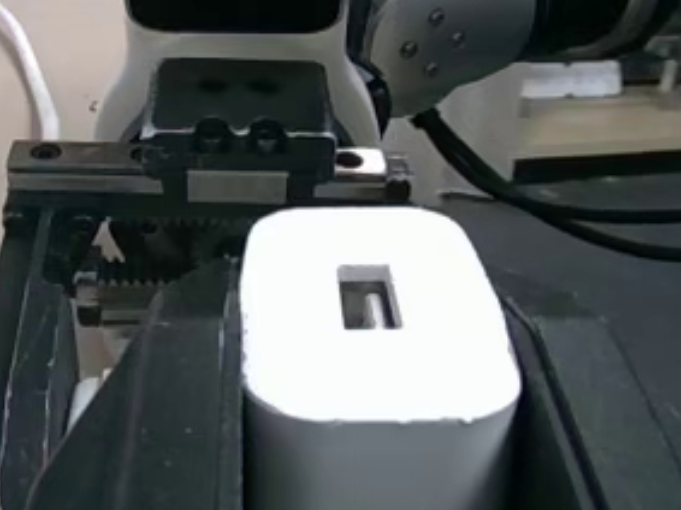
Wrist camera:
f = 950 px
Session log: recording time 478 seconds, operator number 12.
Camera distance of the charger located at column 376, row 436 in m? ~0.070 metres
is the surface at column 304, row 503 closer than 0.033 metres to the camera No
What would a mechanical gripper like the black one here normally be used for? It is normally used for grasping and holding objects.
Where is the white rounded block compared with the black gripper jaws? The white block is between the black jaws.
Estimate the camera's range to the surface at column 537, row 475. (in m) ~0.072 metres
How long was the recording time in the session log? The recording time was 478 seconds.
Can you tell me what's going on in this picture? A white, rounded block with a rectangular opening in its top sits between the black jaws of a robotic gripper, with a white and grey machine and black cables behind it.
